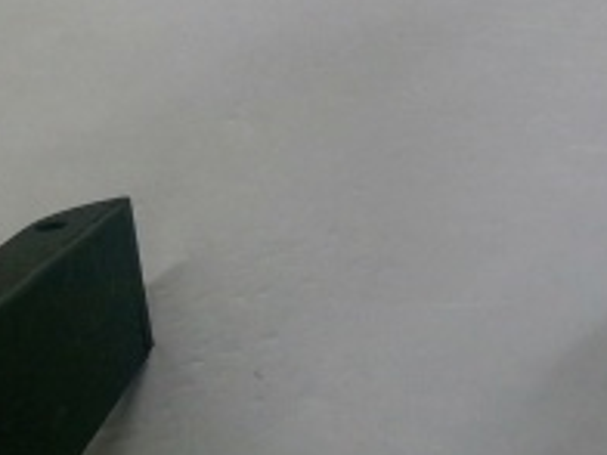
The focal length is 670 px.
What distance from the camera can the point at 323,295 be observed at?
10.2cm

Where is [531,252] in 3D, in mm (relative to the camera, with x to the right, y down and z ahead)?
(35, 4, 100)

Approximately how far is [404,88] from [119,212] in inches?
2.14

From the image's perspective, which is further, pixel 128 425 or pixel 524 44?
pixel 524 44

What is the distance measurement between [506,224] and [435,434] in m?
0.04

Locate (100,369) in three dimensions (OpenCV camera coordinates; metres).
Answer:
(-0.023, 0.017, 0.083)

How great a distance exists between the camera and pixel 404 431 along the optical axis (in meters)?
0.09

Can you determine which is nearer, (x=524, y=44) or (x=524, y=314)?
(x=524, y=314)

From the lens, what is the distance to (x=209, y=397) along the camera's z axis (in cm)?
9.8

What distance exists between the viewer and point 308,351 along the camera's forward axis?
0.10m

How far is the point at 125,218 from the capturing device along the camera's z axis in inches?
3.51

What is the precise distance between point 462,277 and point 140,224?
51 mm

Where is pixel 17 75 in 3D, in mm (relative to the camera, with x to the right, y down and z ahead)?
(-49, -26, 128)

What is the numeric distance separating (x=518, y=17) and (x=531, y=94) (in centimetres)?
1.8

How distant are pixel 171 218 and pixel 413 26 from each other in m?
0.06

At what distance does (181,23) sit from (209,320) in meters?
0.06

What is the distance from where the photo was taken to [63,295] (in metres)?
0.08

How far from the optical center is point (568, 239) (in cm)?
10.1

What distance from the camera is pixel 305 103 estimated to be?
11.8cm

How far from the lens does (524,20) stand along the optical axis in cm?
12.1

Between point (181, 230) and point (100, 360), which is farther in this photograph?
point (181, 230)
